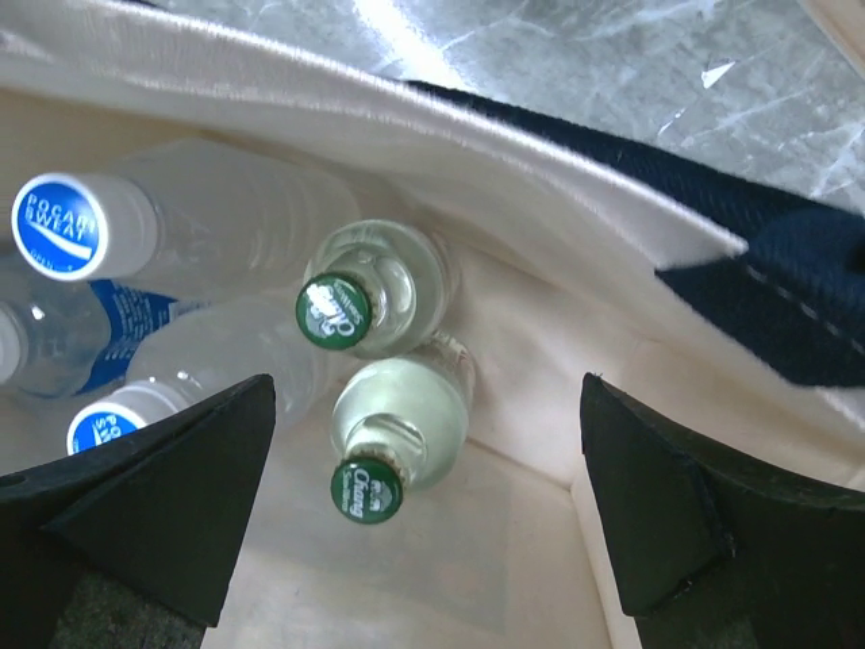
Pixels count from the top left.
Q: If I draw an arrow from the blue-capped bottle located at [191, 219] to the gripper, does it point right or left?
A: Right.
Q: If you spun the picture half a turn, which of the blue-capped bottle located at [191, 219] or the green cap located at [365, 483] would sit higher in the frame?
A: The green cap.
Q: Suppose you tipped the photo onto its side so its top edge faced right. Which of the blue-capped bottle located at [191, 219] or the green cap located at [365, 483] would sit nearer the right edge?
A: The blue-capped bottle.
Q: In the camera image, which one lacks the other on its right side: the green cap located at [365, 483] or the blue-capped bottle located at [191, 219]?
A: The green cap.
